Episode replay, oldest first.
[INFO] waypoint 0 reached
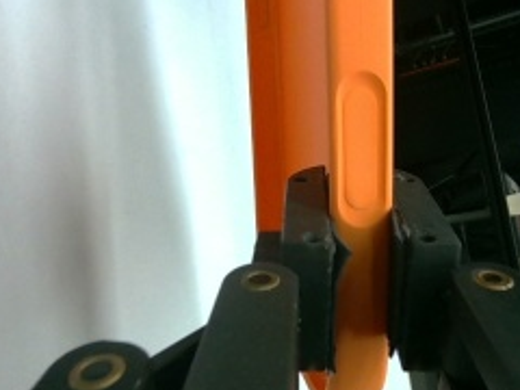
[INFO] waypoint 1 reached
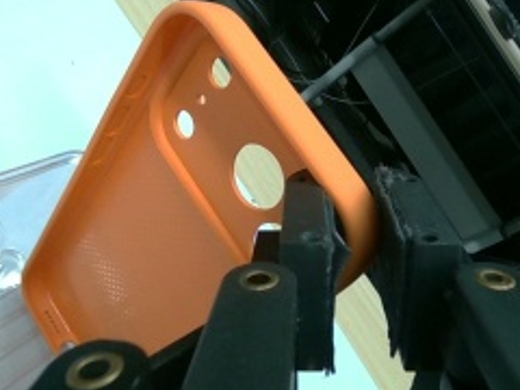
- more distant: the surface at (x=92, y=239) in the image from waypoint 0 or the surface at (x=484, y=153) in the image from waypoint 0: The surface at (x=484, y=153) in the image from waypoint 0
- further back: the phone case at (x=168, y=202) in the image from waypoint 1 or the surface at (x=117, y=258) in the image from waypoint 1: The surface at (x=117, y=258) in the image from waypoint 1
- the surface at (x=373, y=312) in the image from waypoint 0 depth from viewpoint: 3.3 inches
